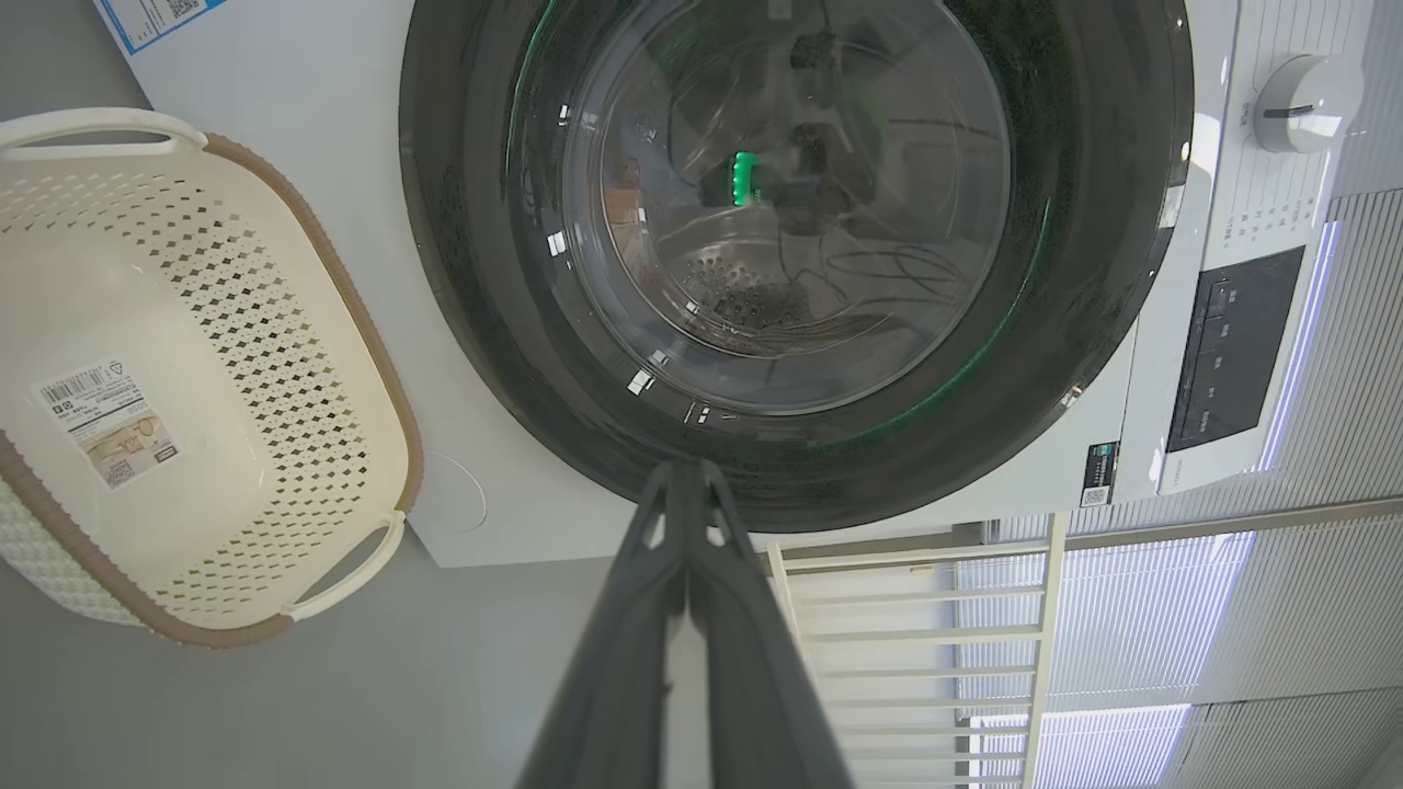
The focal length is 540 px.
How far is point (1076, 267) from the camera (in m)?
0.305
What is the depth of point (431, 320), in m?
0.416
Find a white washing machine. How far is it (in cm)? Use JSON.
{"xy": [883, 253], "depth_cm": 35.2}
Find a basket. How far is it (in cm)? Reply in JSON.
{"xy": [212, 461], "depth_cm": 39.1}
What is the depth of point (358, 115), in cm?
34.4
